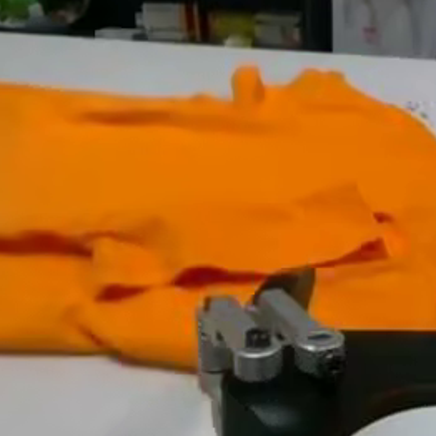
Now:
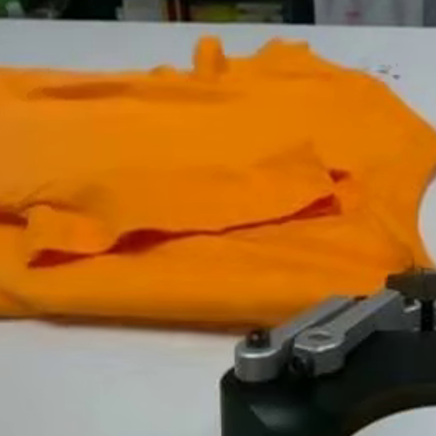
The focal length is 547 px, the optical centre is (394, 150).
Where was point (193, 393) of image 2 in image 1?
out of view
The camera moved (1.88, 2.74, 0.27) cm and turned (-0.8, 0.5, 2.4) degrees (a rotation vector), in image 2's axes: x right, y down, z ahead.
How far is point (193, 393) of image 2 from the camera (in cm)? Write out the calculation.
Same point in image 1: out of view, so can't triangulate
Estimated depth ≈ 20.0 cm
